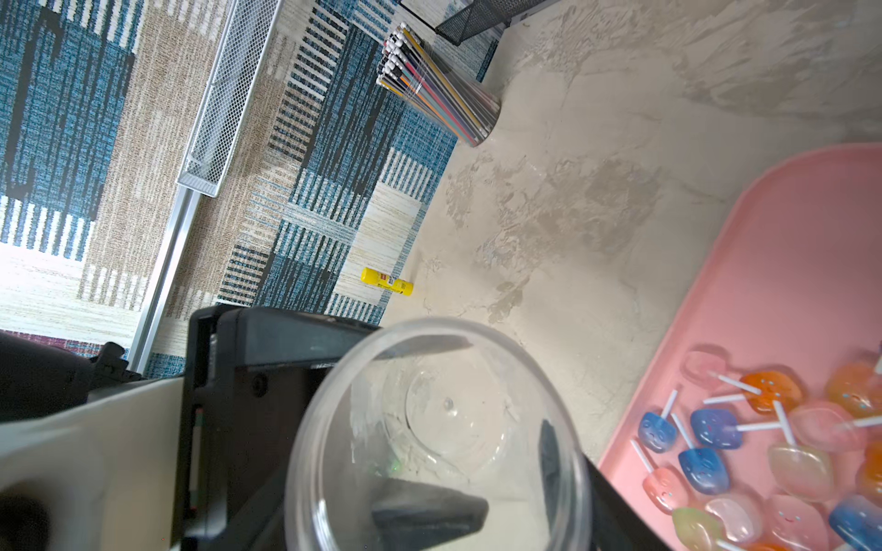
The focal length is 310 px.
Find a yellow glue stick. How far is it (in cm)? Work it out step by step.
Location: (372, 276)
Edge pixels: (361, 273), (411, 291)
Size in pixels = sqrt((411 - 361)^2 + (291 - 273)^2) = 53 px
Physical size ≈ 9.8 cm
Depth = focal length * physical size / size in pixels = 310 * 9.8 / 53 = 57.3 cm
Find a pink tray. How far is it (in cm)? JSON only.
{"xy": [782, 301], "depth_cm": 17.9}
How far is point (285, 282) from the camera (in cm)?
66.0
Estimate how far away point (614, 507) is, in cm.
6.4
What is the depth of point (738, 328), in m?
0.19
